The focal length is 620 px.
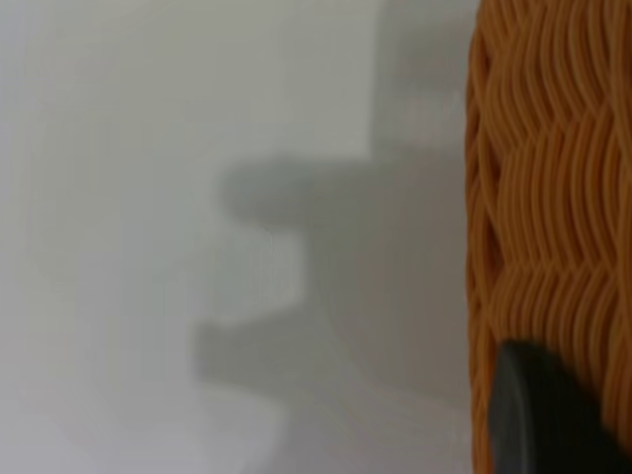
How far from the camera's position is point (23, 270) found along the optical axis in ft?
0.903

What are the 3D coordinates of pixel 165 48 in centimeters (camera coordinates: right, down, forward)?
(-6.5, -8.2, 27.2)

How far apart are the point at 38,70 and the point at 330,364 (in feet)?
0.593

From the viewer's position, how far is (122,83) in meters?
0.273

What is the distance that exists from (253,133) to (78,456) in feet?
0.534

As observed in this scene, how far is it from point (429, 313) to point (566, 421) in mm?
179

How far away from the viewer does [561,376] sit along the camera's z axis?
4.29 inches

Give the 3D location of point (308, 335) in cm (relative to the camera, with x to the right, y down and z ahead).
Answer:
(-0.3, 4.4, 27.4)

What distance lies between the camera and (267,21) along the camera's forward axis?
0.889 feet

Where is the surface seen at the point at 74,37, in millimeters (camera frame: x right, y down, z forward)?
(-104, -86, 272)

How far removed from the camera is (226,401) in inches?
10.86

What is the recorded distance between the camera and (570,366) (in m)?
0.113

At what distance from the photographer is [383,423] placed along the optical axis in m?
0.275

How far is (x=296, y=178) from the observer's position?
273 millimetres

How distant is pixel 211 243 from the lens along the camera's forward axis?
27.4 cm

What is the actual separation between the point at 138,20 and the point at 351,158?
0.110 meters

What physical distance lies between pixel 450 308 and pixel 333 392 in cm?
6.4

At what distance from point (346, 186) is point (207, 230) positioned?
0.211ft
